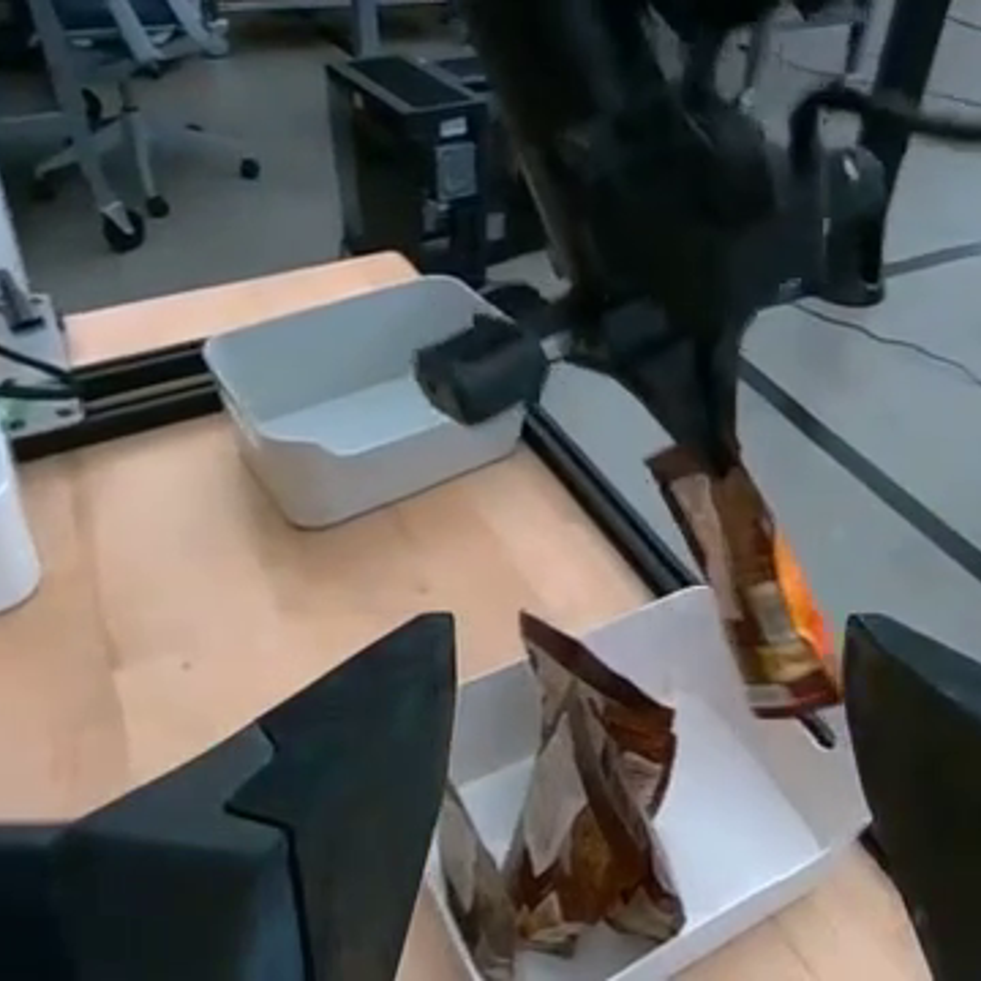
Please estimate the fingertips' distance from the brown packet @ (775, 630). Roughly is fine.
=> About 25cm
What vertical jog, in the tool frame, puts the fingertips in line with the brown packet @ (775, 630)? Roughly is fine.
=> Down: 12cm
